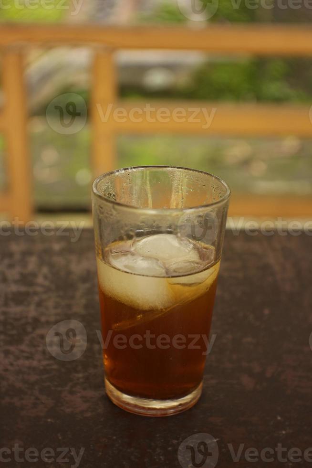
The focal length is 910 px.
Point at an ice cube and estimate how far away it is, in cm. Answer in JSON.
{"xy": [135, 288], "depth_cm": 52.5}
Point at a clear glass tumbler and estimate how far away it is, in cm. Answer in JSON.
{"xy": [157, 282], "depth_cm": 52.2}
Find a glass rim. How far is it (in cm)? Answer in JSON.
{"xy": [160, 210], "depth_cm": 50.0}
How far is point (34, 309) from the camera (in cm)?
63.5
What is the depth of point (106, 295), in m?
0.540
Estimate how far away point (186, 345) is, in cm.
53.6
